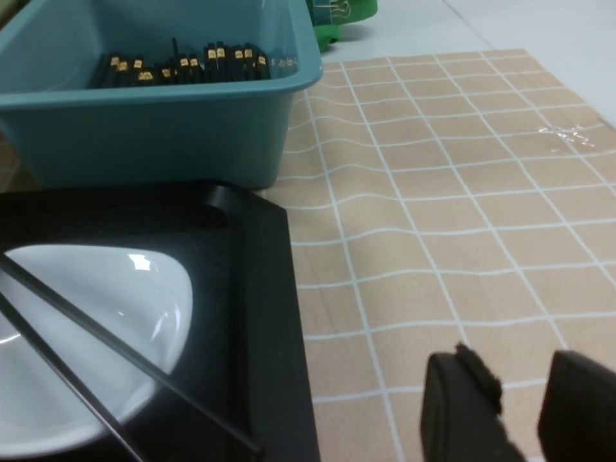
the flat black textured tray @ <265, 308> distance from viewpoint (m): 0.28
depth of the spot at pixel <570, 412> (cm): 9
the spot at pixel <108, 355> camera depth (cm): 28
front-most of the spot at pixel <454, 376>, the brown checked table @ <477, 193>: spot at pixel <454, 376>
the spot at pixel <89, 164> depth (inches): 15
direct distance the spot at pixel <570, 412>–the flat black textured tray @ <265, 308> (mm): 198
